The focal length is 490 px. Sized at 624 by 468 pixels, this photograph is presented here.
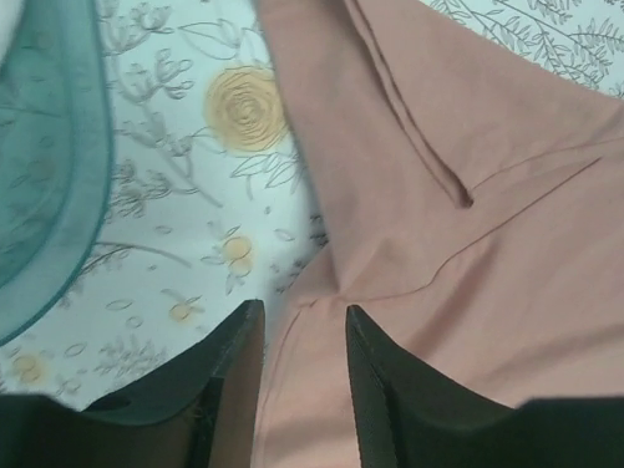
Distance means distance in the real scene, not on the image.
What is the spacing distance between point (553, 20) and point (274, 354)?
21.8 cm

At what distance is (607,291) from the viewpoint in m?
0.282

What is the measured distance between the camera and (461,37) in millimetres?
237

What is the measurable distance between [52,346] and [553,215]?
0.266 metres

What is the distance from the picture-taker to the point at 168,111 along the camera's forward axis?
0.722 ft

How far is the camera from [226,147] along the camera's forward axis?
0.748 ft

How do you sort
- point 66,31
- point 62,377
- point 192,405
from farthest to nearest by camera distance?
point 62,377, point 66,31, point 192,405

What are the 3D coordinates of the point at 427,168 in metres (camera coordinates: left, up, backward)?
(-0.058, 0.033, -0.247)

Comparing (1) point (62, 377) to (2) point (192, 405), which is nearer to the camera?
(2) point (192, 405)

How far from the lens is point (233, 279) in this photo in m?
0.241

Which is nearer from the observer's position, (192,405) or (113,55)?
(192,405)

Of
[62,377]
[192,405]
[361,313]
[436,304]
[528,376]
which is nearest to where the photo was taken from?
[192,405]

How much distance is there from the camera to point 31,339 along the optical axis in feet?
0.748

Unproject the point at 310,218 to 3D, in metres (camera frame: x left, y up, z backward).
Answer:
(0.001, 0.008, -0.242)

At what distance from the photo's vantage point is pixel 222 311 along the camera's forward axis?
0.243 m

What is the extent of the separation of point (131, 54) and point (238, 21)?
4.9cm

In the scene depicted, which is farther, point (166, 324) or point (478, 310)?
point (478, 310)

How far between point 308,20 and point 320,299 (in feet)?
0.435

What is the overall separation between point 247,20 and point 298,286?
12.6 cm

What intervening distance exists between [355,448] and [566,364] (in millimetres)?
239

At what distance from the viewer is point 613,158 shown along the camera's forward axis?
10.45 inches

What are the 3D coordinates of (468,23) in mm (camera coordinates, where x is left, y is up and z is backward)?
(-75, 101, -237)

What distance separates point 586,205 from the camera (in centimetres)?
26.8
